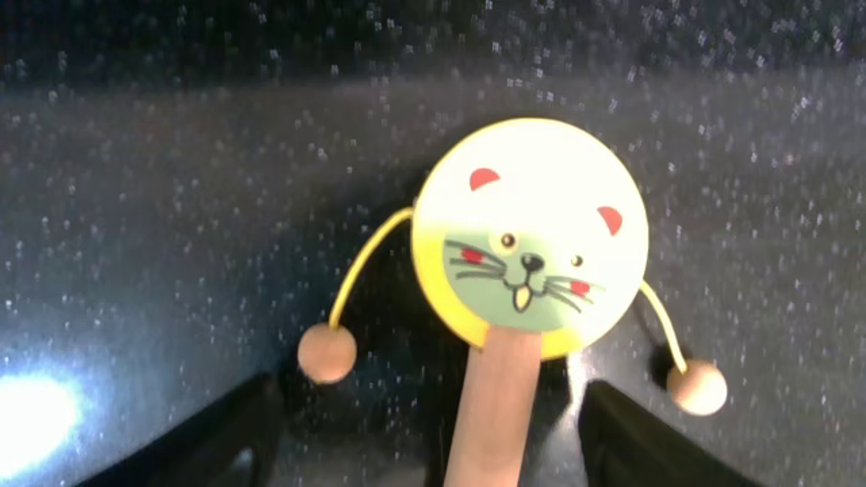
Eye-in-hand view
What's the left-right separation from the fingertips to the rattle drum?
That's 2cm right.

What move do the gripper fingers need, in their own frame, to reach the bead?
Travel 2cm left, 1cm up and 0cm back.

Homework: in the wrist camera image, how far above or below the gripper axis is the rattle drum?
Should be 4cm up.

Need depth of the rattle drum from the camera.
Roughly 8cm.

